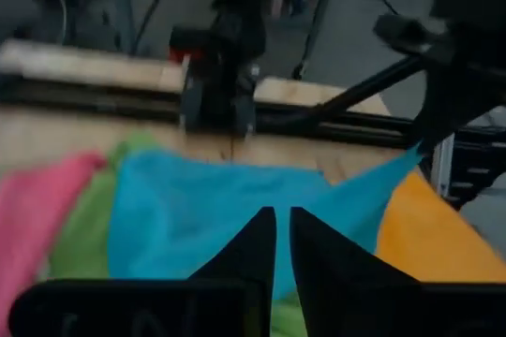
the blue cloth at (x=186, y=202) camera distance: 37.4 cm
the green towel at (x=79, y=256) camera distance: 31.2 cm
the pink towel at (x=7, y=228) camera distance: 29.6 cm
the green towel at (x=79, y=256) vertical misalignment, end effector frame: down 13.3 cm
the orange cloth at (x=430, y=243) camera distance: 41.0 cm
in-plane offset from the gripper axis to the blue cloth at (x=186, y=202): left 10.0 cm; down 10.9 cm
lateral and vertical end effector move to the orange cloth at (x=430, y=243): right 22.2 cm; down 17.7 cm
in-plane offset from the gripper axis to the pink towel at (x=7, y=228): left 25.9 cm; down 9.9 cm
